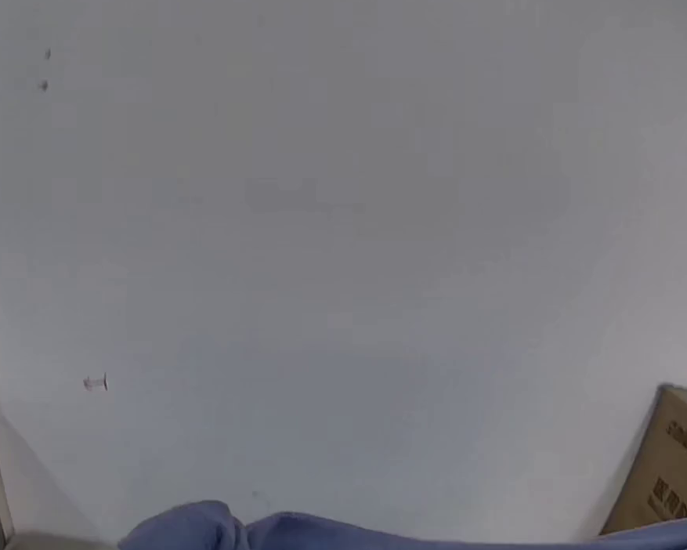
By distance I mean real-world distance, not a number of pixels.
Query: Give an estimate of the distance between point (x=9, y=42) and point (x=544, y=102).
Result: roughly 37.6 inches
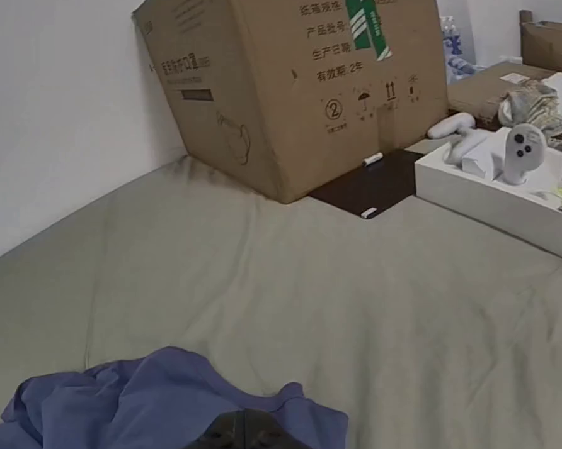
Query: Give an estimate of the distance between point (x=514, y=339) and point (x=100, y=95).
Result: roughly 44.4 inches
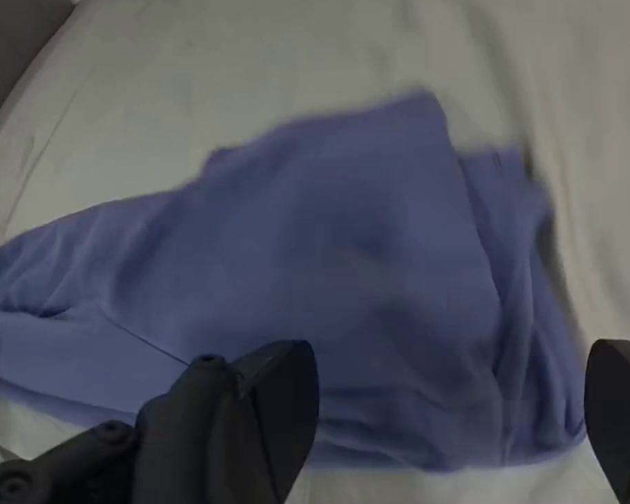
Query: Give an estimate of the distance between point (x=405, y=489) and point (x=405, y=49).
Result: roughly 11.2 inches
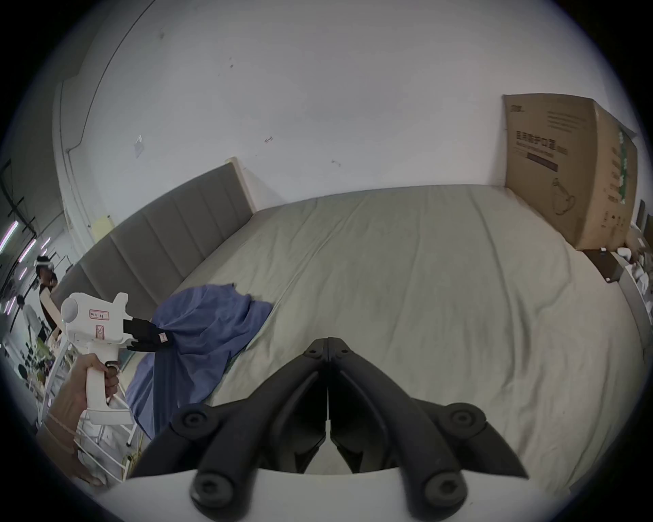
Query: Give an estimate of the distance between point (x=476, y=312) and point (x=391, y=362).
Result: roughly 7.3 inches
